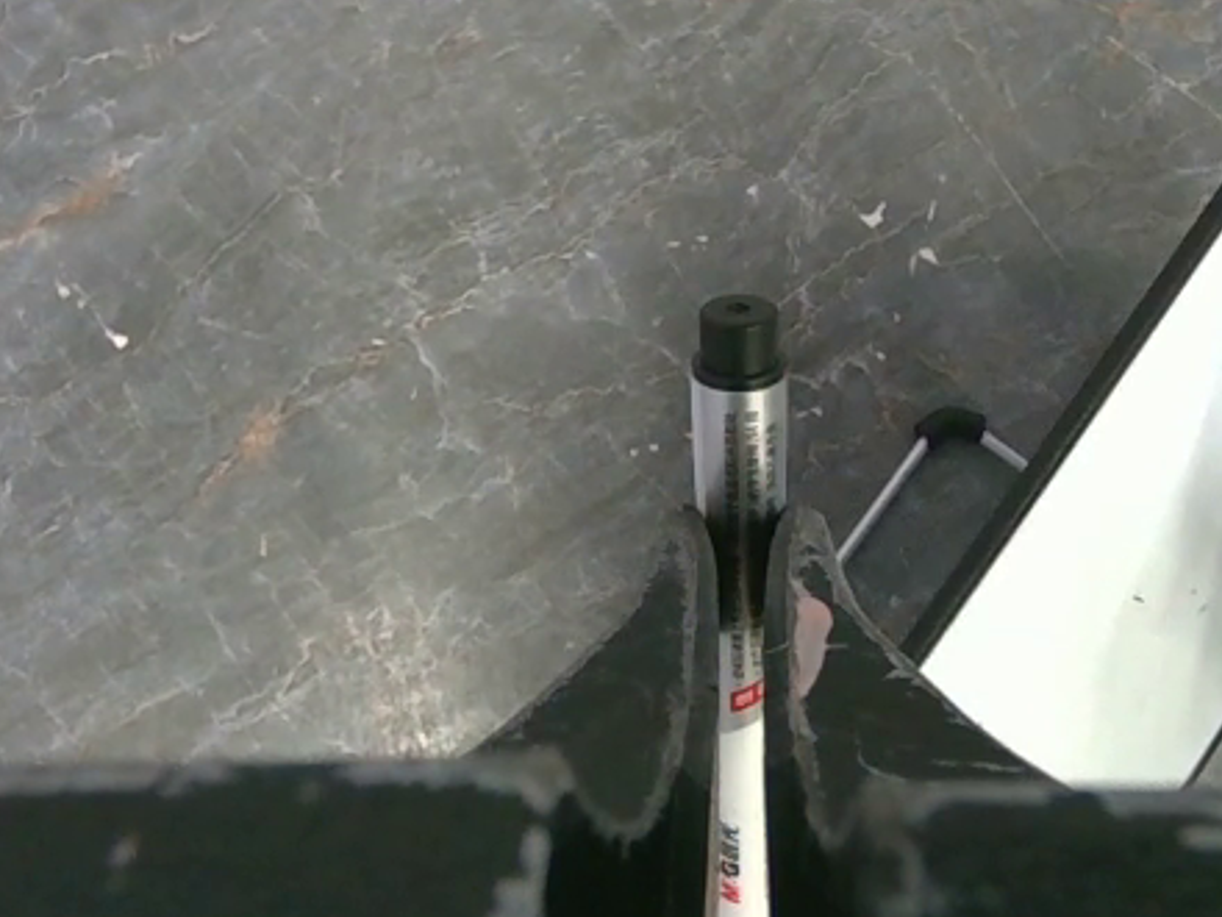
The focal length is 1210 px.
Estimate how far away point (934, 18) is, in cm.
45.9
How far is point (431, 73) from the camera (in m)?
0.427
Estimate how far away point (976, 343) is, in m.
0.450
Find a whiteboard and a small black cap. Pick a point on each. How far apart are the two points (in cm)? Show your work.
Whiteboard: at (1123, 596), depth ≈ 32.5 cm
Small black cap: at (740, 359), depth ≈ 13.0 cm
Offset across the image ≈ 11.7 cm
Depth offset = 32.5 - 13.0 = 19.5 cm
Total distance = √(offset across the image² + depth offset²) = √(11.7² + 19.5²) = 22.7 cm
